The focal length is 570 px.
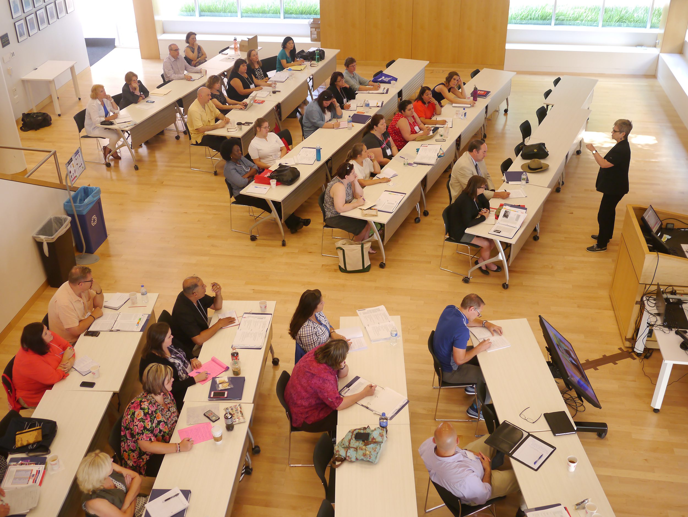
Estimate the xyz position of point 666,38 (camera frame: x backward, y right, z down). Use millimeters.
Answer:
(-12516, 7034, -4787)

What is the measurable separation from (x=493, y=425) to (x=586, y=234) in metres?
4.26

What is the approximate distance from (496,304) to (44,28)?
34.5 feet

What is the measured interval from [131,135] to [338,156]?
3.32 metres

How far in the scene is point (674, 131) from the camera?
1061 centimetres

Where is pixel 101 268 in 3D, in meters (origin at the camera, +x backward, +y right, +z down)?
(-7.31, -3.09, 0.13)

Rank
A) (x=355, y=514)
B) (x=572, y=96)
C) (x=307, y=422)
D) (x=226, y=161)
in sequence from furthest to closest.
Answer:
(x=572, y=96) → (x=226, y=161) → (x=307, y=422) → (x=355, y=514)

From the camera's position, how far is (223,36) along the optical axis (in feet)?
47.3

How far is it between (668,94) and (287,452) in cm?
1120

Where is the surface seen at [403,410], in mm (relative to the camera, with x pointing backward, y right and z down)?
(-4426, 459, 1171)

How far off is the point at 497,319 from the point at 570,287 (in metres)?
1.25

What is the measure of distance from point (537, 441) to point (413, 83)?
8324 mm

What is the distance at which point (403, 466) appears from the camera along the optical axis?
13.1ft

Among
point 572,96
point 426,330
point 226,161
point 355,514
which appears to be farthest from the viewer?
point 572,96

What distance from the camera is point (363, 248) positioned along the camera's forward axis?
277 inches

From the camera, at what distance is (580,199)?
862 cm

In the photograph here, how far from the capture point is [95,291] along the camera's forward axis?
5.60m

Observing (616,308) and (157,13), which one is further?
(157,13)

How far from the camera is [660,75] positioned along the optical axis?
496 inches

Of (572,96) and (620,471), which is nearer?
(620,471)

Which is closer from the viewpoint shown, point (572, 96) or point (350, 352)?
point (350, 352)

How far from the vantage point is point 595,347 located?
6027 millimetres

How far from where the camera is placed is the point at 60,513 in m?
3.87
